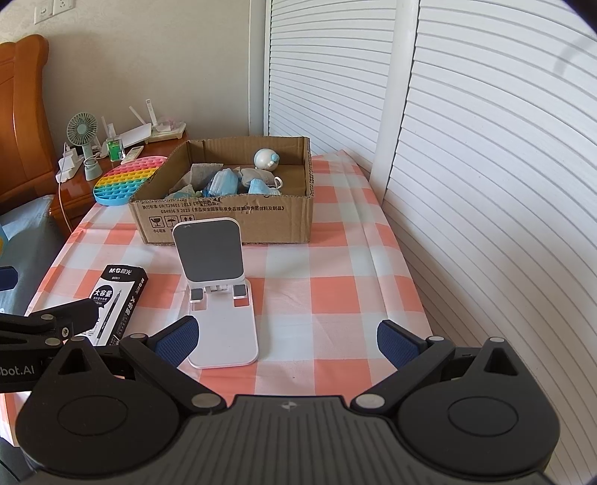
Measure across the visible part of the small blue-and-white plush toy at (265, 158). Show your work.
Real size ≈ 4.9 cm
Edge pixels: (253, 156), (279, 162)
Size in pixels = √((279 - 253)² + (162 - 156)²) = 27 px
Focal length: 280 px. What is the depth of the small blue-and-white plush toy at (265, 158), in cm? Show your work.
Distance = focal length × real size / size in pixels = 280 × 4.9 / 27 = 50.8 cm
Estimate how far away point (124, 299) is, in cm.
28.6
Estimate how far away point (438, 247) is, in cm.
41.6
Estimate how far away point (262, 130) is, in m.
1.125
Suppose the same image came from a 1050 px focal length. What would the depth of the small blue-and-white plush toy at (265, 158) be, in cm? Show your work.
Distance = focal length × real size / size in pixels = 1050 × 4.9 / 27 = 190.6 cm
